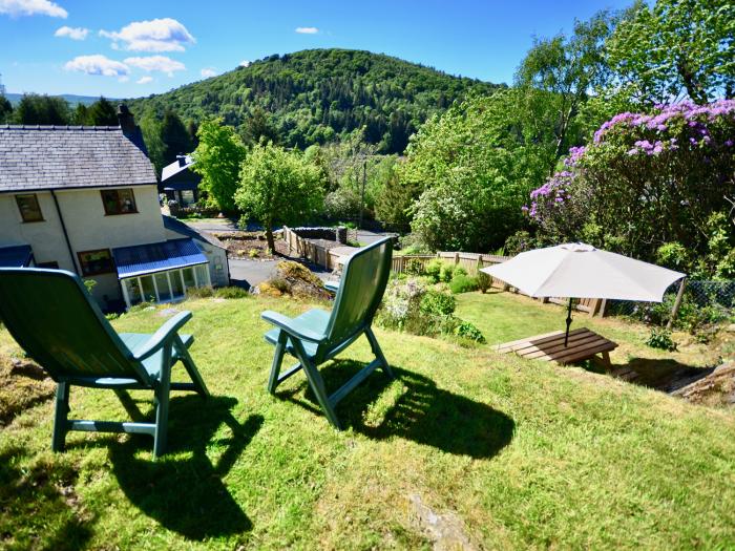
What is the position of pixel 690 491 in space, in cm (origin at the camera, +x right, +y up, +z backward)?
(229, -153, -250)

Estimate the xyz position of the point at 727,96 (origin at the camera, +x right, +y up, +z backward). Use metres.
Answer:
(11.58, 5.78, -11.36)

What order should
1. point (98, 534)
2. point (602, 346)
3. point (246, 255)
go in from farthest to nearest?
point (246, 255) → point (602, 346) → point (98, 534)

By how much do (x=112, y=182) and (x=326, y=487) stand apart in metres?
16.5

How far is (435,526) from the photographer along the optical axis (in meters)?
2.24

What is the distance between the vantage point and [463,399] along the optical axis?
355cm

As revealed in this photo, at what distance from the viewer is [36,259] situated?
1402cm

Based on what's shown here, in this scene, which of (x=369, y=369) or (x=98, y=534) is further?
(x=369, y=369)

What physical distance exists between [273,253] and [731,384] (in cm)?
2381

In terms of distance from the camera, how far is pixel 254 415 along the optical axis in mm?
3254

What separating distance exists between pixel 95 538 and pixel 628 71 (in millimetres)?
18536

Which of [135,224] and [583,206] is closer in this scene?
[583,206]

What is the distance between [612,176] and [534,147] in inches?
366

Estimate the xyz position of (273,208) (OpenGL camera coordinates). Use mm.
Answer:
(-6095, 4358, -22875)

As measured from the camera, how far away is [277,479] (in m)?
2.56

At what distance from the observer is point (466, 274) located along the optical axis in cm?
1385

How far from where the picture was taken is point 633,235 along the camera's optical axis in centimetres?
1068

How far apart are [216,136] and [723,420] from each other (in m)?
35.4

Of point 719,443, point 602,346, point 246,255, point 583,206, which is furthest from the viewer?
point 246,255

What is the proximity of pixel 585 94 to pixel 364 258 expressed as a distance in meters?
21.4

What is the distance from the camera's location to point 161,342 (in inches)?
100

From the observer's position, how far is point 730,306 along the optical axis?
7.75m

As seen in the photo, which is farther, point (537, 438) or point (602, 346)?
point (602, 346)
